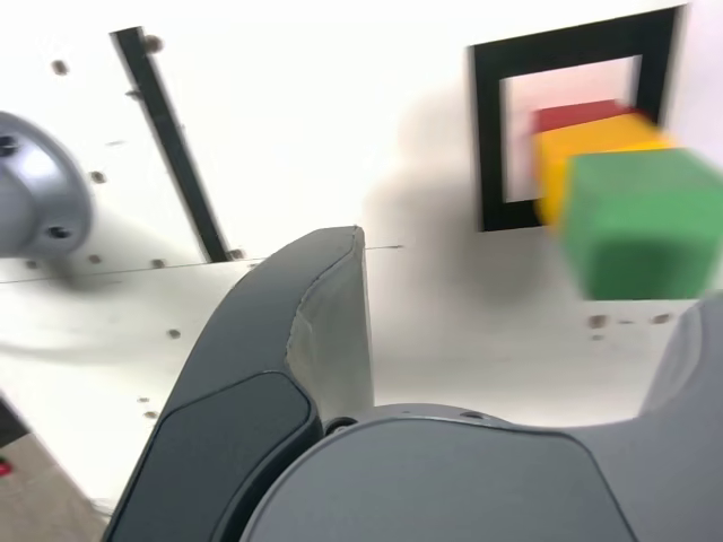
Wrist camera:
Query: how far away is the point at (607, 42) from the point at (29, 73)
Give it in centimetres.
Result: 32.3 cm
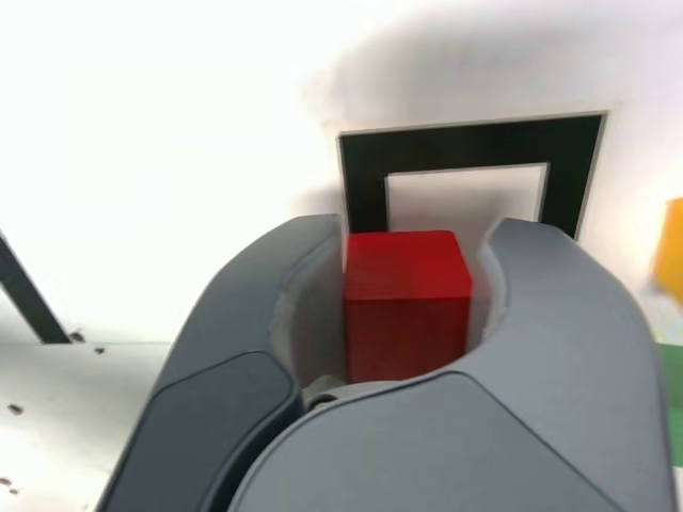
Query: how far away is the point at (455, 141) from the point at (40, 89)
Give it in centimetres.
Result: 16.2 cm
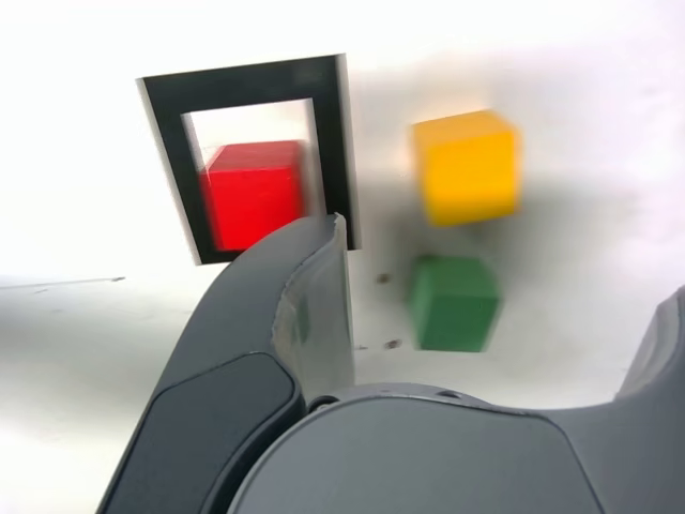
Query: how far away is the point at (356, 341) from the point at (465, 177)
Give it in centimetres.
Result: 14.0 cm
